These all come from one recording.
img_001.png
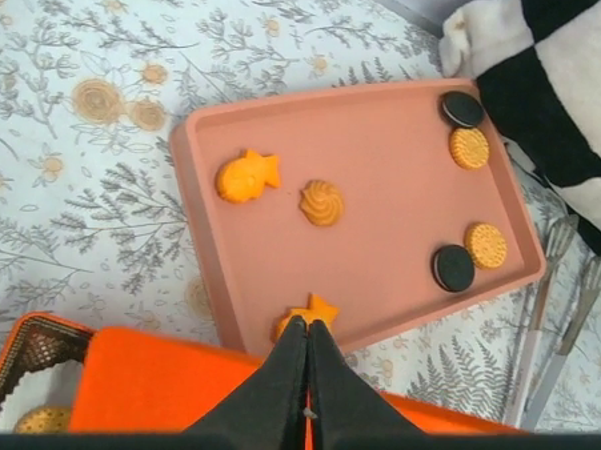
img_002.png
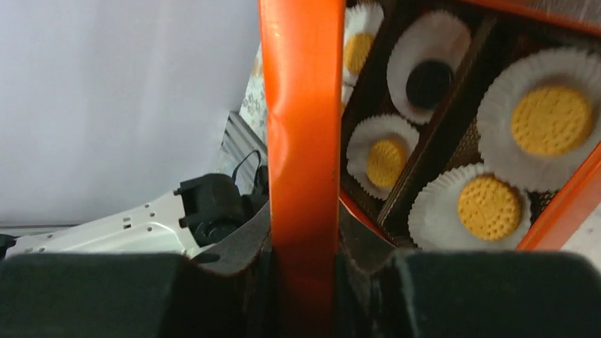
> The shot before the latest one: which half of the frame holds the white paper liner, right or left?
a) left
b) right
a) left
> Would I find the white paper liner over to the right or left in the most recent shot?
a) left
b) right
b) right
